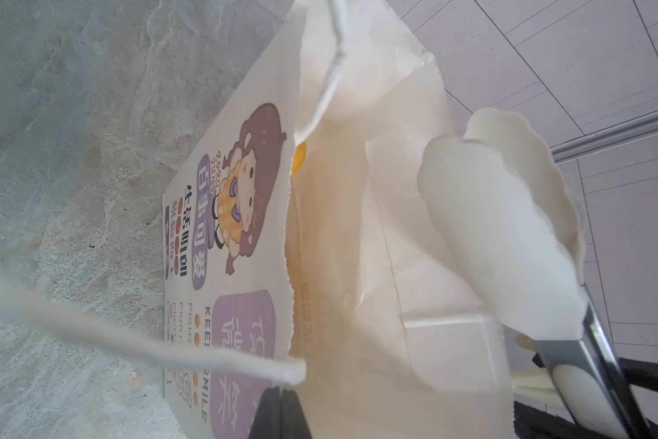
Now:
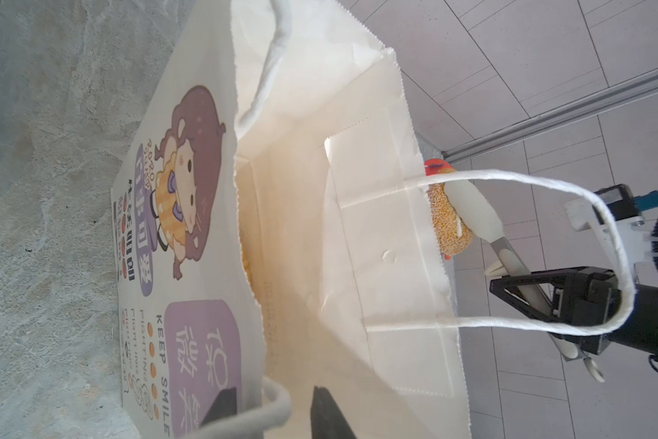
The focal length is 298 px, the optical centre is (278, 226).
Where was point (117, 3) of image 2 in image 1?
[175, 30]
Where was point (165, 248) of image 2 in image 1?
[221, 246]
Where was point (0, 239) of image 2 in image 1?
[69, 234]
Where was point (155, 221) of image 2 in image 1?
[214, 221]
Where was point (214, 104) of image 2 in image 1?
[279, 118]
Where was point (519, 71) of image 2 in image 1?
[571, 87]
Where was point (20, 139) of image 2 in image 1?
[91, 148]
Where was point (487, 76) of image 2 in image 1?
[535, 92]
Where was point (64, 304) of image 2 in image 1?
[118, 297]
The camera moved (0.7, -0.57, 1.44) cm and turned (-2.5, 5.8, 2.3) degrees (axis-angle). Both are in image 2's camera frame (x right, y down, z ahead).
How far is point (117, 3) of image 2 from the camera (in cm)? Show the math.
In image 1: (175, 30)
Lens distortion: small, but non-square pixels can throw off triangulation
Depth by eye ≈ 35.6 cm
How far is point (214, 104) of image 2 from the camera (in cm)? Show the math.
In image 1: (279, 118)
Lens distortion: small, but non-square pixels can throw off triangulation
Depth by eye ≈ 10.7 cm
